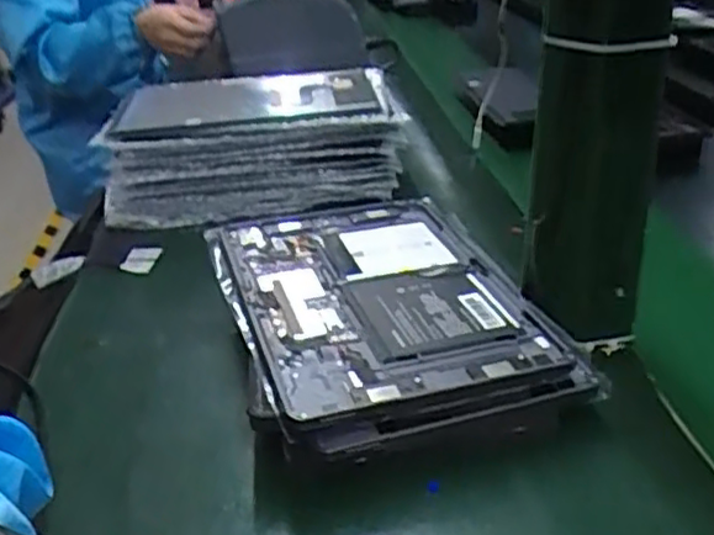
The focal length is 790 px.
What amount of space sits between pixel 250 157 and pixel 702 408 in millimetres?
468

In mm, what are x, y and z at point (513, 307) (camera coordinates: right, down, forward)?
(99, 25, 497)

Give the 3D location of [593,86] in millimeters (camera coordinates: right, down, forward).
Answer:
(164, -125, 541)

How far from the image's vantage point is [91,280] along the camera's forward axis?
26.84 inches

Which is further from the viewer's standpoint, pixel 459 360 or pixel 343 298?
pixel 343 298

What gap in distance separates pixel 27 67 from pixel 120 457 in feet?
3.588

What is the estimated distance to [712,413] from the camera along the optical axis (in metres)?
0.477

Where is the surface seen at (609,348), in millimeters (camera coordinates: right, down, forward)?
(162, 52, 501)

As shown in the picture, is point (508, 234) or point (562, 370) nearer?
point (562, 370)

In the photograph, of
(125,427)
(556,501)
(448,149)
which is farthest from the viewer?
(448,149)

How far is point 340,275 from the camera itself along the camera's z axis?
55.1 centimetres

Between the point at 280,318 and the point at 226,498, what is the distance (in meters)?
0.119

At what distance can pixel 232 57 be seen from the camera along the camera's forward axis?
119.3cm

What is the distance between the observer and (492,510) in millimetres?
404

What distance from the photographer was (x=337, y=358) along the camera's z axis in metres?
0.458

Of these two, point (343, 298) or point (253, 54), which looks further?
point (253, 54)

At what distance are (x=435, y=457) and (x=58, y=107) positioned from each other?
128.2 cm

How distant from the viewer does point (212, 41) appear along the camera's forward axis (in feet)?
4.039

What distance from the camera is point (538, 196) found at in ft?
2.715

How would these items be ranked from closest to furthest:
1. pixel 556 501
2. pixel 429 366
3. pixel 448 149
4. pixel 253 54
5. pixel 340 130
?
pixel 556 501 < pixel 429 366 < pixel 340 130 < pixel 448 149 < pixel 253 54

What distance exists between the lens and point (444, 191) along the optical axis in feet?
2.660

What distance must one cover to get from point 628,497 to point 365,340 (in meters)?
0.170

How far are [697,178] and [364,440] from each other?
1.739ft
